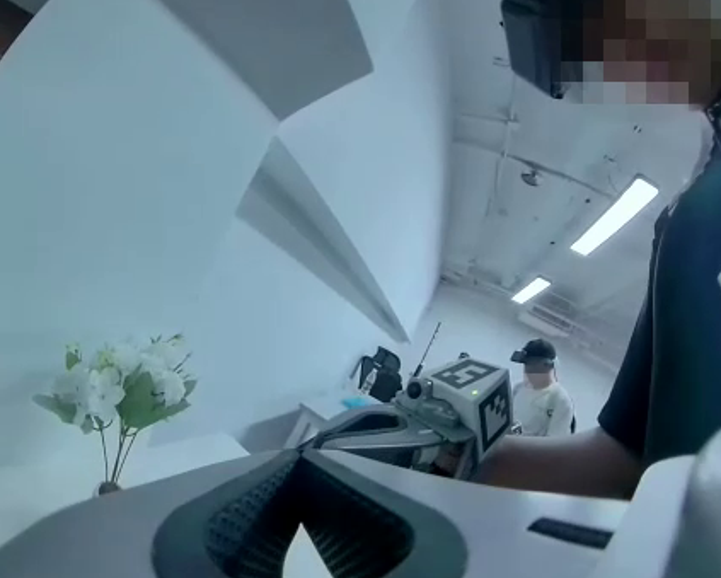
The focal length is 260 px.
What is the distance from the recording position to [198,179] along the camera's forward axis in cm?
34.3

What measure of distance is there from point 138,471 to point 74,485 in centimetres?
13.3

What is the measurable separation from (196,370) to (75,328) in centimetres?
52.4

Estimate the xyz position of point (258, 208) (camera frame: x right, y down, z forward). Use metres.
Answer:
(-0.295, -0.248, 0.724)

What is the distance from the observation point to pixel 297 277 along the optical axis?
3.424 ft

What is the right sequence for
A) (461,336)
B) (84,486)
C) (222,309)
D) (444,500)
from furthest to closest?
(461,336)
(222,309)
(84,486)
(444,500)

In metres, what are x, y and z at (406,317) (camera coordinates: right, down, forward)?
(0.552, 0.338, 3.120)

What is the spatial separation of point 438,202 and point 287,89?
7.439ft

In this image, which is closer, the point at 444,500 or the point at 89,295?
the point at 444,500

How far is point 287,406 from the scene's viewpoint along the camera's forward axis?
4.585 ft

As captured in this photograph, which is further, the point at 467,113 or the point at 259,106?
the point at 467,113

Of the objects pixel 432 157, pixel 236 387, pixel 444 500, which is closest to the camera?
pixel 444 500

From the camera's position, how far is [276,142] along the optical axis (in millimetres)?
509

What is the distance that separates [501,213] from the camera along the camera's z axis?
10.777 ft

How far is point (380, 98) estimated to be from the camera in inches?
34.13

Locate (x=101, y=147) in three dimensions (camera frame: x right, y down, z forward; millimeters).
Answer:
(-296, -191, 199)

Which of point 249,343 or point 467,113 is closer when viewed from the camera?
point 249,343

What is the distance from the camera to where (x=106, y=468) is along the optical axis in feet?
0.775

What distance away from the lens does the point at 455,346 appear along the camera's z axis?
5049mm

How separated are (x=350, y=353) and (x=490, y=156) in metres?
2.191

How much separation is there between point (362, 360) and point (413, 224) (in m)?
1.449

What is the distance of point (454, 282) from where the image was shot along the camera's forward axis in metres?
5.471

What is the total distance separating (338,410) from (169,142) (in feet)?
4.468
